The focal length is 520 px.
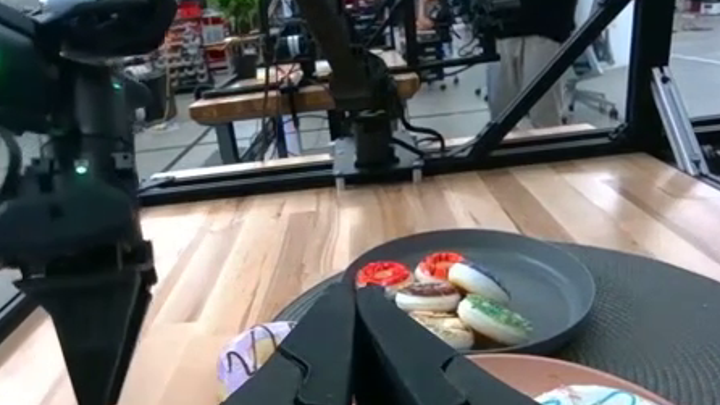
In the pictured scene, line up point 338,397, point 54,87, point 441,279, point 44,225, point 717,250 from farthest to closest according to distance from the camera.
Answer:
1. point 717,250
2. point 441,279
3. point 54,87
4. point 44,225
5. point 338,397

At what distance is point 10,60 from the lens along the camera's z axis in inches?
9.95

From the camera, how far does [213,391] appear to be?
1.182 ft

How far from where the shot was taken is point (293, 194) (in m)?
0.739

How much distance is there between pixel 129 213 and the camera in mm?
234

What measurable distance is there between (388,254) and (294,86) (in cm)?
121.0

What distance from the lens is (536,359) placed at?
32.3cm

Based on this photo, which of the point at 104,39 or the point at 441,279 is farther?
the point at 441,279

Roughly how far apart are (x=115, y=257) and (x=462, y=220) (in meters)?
0.419

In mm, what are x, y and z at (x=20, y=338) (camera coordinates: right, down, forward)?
(-315, 126, 450)

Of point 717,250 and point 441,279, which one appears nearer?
point 441,279

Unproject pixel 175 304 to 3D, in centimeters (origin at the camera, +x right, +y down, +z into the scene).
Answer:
(-17.7, 9.7, 48.1)

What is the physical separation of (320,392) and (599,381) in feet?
0.952

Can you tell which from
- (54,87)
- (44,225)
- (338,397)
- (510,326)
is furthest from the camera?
(510,326)

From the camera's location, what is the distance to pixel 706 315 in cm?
39.6

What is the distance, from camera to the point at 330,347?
2.91 inches

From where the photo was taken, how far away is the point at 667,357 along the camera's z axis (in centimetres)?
35.6

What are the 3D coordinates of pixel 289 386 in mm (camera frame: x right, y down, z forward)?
(-9, 22, 62)

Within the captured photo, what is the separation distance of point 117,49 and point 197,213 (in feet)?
1.399

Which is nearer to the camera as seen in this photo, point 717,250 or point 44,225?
point 44,225

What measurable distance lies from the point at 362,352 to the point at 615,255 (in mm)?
463

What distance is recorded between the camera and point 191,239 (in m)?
0.625

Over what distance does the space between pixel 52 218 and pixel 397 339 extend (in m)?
0.205
